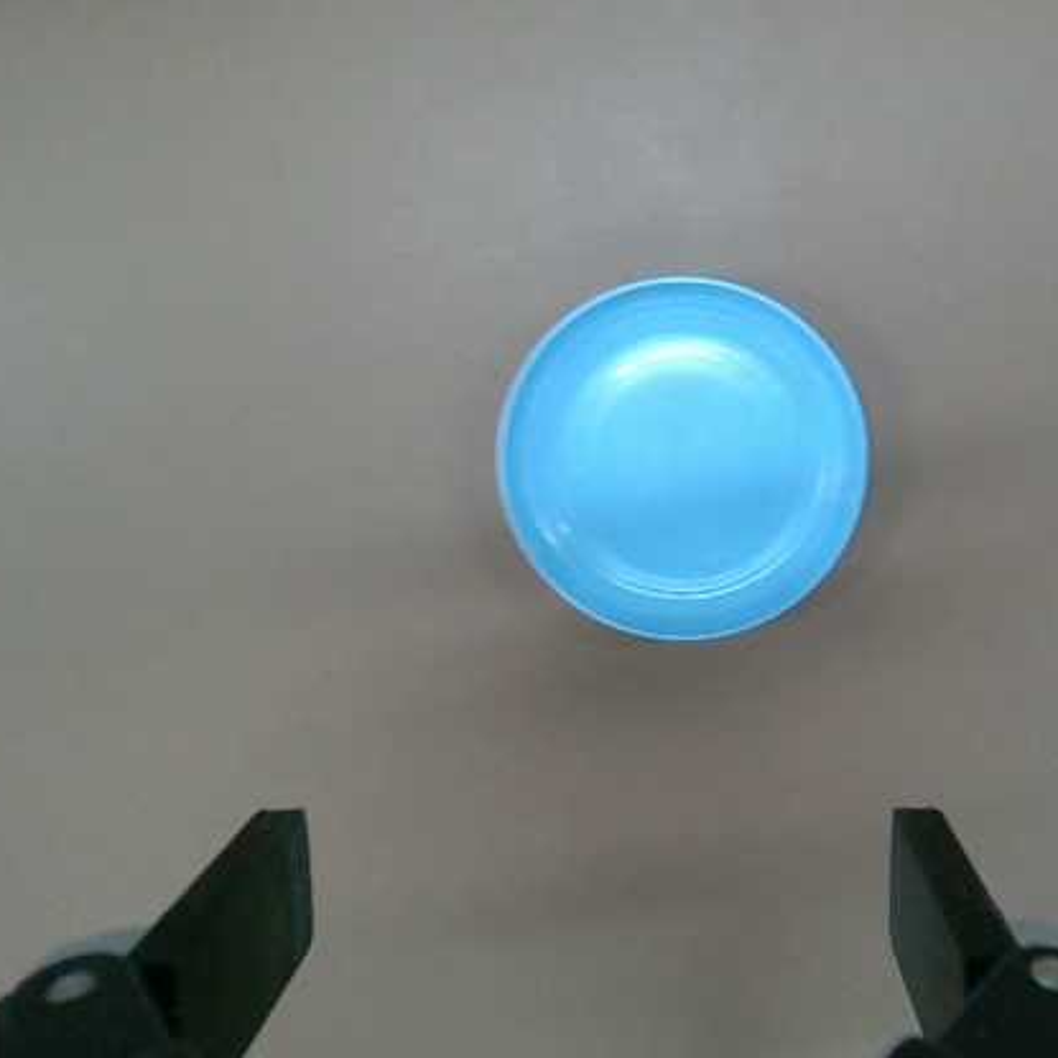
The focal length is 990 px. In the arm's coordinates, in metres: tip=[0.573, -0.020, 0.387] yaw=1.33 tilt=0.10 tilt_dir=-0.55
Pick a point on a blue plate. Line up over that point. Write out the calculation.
Blue plate: pixel (684, 460)
Going straight down, the gripper lands at: (668, 441)
Error right in the picture ≈ 0.009 m
Error up in the picture ≈ -0.010 m
Picture right, in the arm's axes = (cos(yaw), sin(yaw)) = (cos(1.33), sin(1.33)) = (0.238, 0.971)
Picture up, in the arm's axes = (-sin(yaw), cos(yaw)) = (-0.971, 0.238)
Move = error right × picture right + error up × picture up = 0.009 × (0.238, 0.971) + (-0.010) × (-0.971, 0.238) = (0.012, 0.006) m
Target = tip + move = (0.573, -0.020) + (0.012, 0.006) = (0.585, -0.014) m
Distance to move = √(0.012² + 0.006²) = 0.013 m
Lined up to begin with (within 0.02 m)? 0.013 < 0.02, so yes
